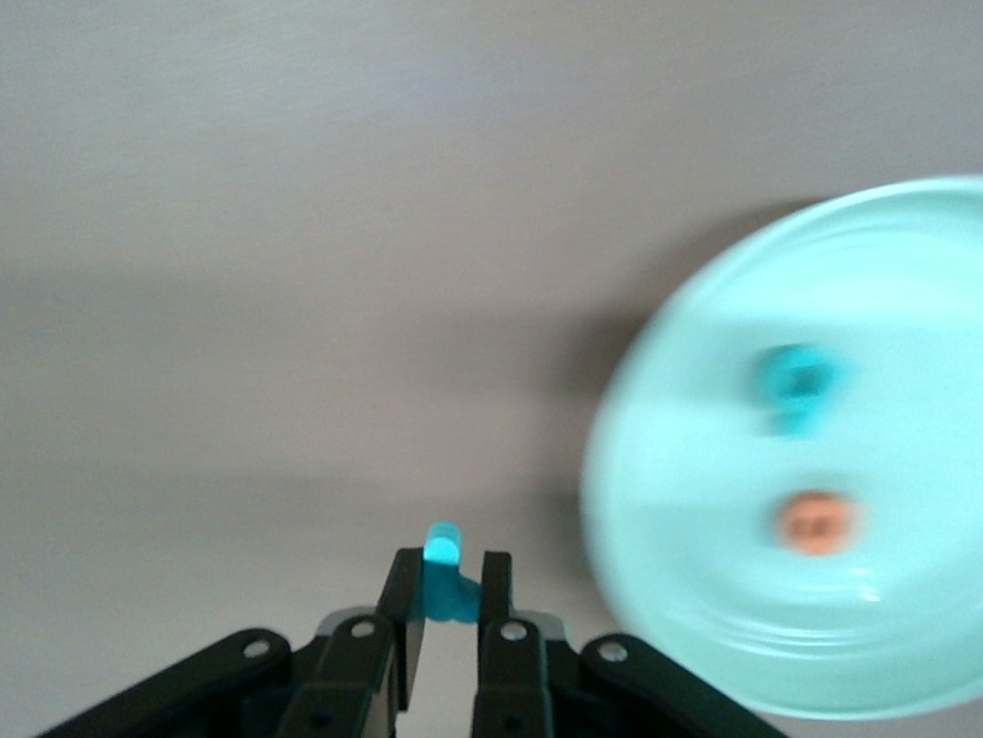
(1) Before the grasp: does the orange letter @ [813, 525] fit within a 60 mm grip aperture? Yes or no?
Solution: yes
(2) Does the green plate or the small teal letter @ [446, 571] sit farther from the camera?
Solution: the green plate
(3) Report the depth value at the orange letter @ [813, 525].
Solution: 221 mm
